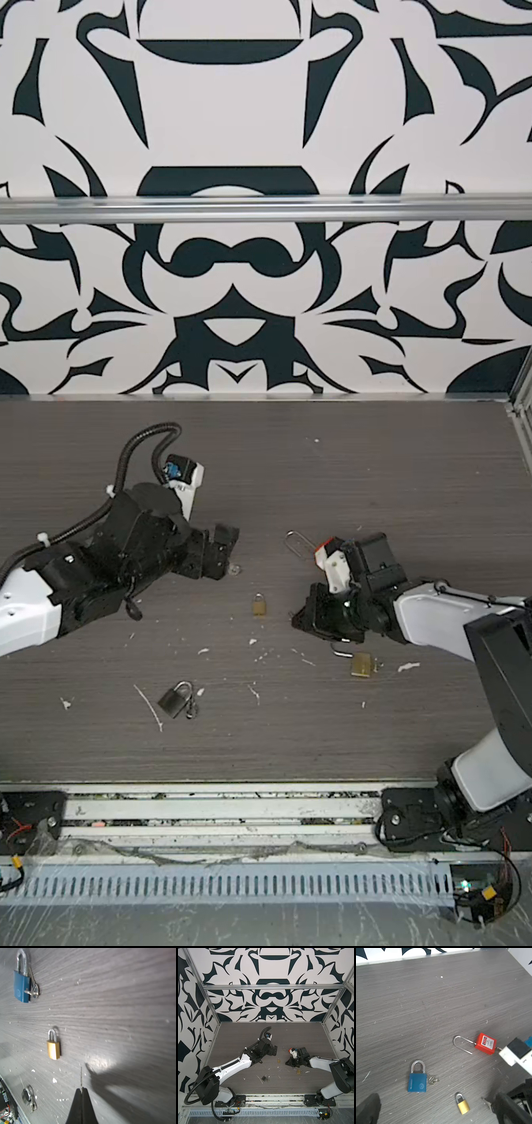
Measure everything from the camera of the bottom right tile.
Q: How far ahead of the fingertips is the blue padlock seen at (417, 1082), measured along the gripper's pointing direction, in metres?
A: 0.122
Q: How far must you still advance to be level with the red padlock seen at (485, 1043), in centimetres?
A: 20.4
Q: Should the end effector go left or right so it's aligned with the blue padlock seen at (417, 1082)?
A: left
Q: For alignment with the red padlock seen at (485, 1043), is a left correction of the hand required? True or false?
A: False.
